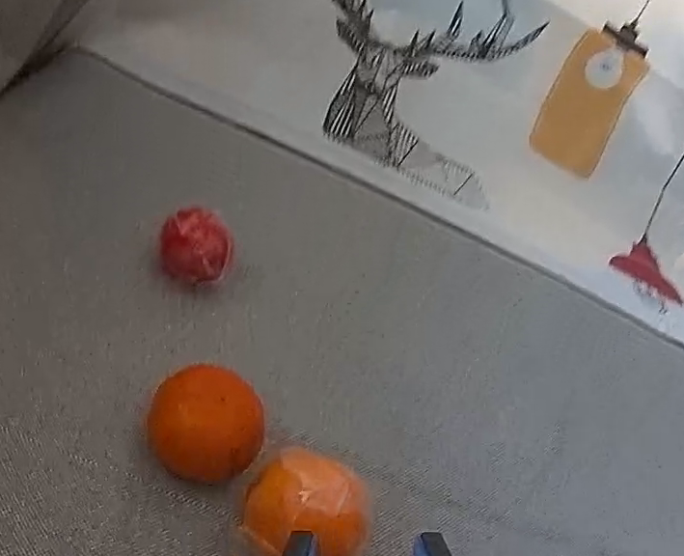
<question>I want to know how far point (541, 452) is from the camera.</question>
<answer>about 32.9 centimeters</answer>
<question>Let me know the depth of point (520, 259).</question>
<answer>about 46.3 centimeters</answer>
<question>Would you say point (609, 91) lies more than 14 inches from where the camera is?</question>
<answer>yes</answer>
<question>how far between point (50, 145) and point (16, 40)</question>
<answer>about 6.2 centimeters</answer>
